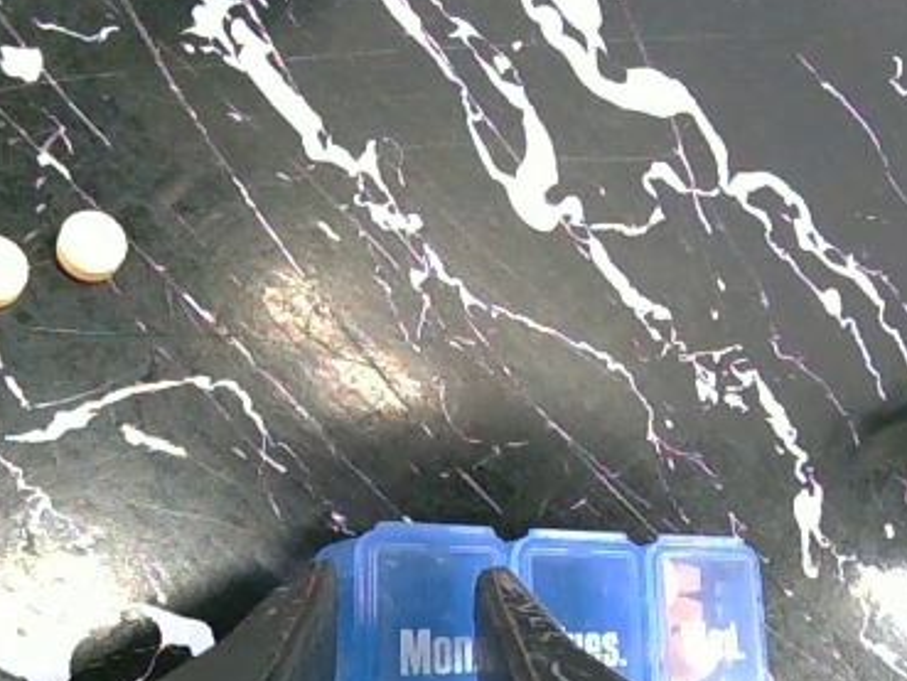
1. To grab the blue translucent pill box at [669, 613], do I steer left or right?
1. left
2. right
2.
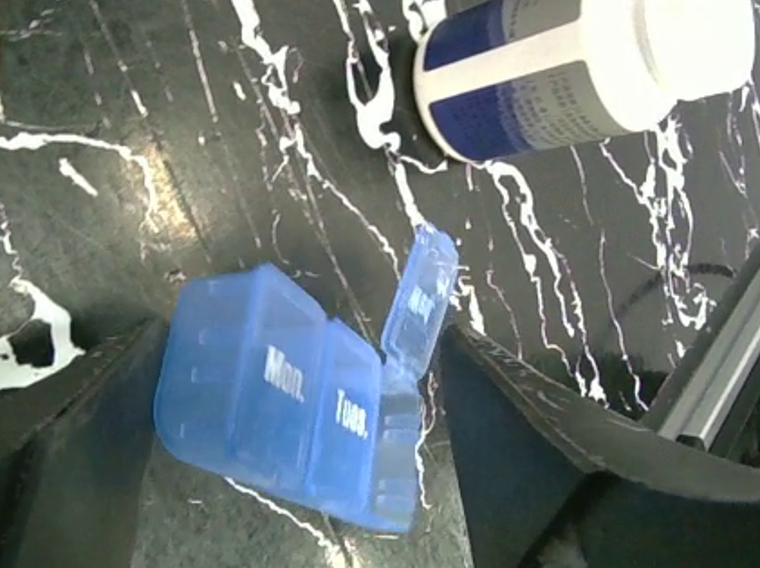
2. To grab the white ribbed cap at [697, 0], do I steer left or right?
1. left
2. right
2.
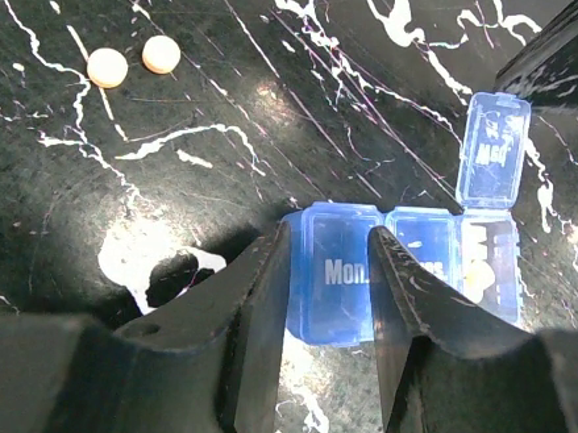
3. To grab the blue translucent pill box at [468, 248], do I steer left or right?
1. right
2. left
1.
